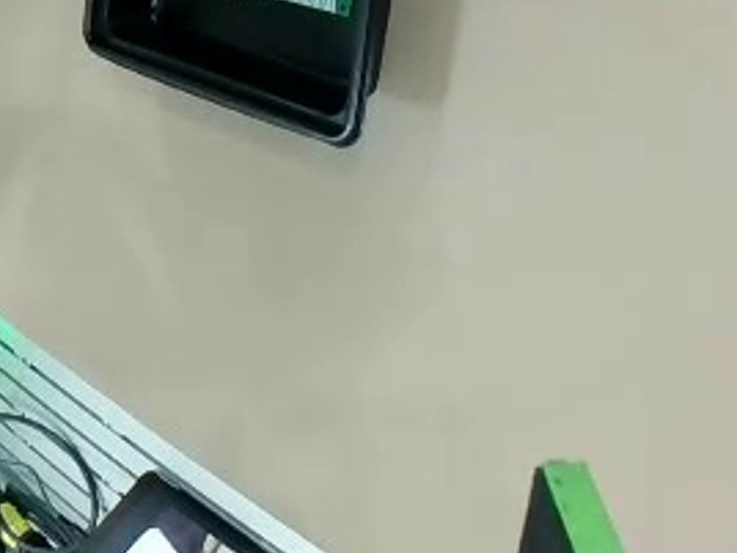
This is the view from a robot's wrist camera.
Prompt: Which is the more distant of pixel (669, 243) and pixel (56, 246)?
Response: Pixel (56, 246).

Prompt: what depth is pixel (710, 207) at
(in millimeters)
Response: About 290 mm.

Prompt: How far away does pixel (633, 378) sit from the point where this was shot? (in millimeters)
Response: About 323 mm.

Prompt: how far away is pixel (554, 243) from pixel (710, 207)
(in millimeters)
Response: About 57 mm.

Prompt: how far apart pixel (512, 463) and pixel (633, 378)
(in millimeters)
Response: About 64 mm.

